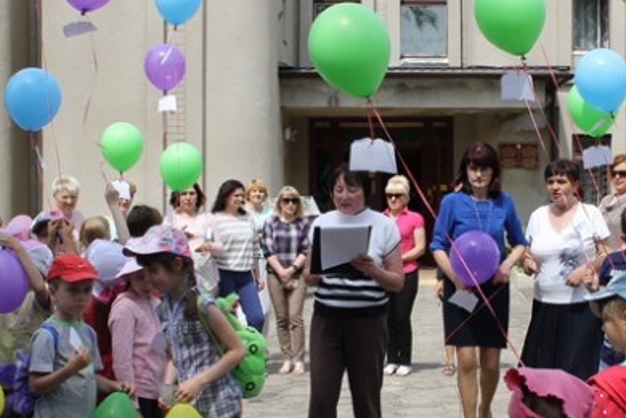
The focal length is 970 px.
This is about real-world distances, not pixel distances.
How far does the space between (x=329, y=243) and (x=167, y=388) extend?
1.14 meters

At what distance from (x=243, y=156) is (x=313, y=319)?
12.9 metres

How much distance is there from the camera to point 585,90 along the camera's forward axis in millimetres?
7337

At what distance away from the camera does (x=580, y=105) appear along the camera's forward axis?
8512mm

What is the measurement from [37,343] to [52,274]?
32 centimetres

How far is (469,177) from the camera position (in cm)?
640

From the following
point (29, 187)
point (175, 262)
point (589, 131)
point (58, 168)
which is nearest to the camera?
point (175, 262)

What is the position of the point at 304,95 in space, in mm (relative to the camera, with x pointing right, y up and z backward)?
(-168, 2283, -19770)

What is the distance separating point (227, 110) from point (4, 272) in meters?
13.7

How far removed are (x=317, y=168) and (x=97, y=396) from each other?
1782 centimetres

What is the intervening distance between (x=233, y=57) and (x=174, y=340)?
47.6 ft

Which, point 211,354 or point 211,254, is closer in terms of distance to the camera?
point 211,354

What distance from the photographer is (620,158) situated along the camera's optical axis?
276 inches

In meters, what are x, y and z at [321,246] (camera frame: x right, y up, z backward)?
(0.05, -0.20, -5.19)

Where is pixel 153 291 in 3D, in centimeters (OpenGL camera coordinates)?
(-76, -39, -470)

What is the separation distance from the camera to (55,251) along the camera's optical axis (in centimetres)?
604

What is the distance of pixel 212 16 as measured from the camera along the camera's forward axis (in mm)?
18652

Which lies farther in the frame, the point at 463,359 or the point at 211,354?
the point at 463,359

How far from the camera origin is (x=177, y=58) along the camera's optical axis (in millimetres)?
10588

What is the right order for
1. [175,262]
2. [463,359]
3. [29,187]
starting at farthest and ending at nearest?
[29,187], [463,359], [175,262]

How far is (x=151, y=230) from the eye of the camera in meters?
4.47

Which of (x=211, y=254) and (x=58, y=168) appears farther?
(x=58, y=168)

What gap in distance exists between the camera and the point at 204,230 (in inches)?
368
